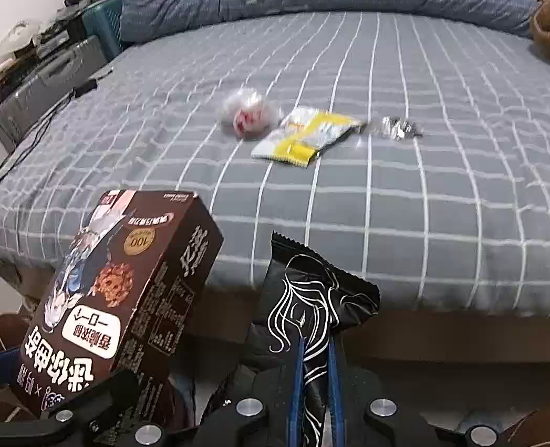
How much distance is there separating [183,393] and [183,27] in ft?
3.790

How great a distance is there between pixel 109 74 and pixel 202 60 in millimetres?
411

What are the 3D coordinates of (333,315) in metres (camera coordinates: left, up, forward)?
(-0.022, -0.034, 0.117)

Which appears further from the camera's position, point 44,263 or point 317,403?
point 44,263

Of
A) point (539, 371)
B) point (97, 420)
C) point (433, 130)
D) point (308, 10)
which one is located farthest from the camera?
point (308, 10)

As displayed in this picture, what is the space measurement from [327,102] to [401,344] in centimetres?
33.1

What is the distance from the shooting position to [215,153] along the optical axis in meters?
0.363

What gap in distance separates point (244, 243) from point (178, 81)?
45.4 cm

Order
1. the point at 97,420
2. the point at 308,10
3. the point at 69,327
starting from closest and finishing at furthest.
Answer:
the point at 97,420 → the point at 69,327 → the point at 308,10

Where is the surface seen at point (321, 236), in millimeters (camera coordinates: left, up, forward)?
(-39, -10, 269)

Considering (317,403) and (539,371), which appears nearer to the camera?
(317,403)

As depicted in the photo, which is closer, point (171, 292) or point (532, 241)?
point (171, 292)

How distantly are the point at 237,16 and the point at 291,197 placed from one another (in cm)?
97.9

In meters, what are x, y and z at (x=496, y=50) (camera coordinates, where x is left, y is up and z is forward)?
(-0.502, 0.444, 0.563)

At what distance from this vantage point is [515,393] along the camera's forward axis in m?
0.491

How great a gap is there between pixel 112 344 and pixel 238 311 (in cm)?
26.5

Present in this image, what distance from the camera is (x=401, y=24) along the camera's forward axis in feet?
2.359

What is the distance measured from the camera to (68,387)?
0.116 metres

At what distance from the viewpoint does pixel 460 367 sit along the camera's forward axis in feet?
1.870

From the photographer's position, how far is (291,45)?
0.642m

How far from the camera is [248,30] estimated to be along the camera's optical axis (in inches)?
33.09

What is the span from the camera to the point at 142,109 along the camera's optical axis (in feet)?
1.715

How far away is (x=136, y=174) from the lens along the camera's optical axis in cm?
36.6
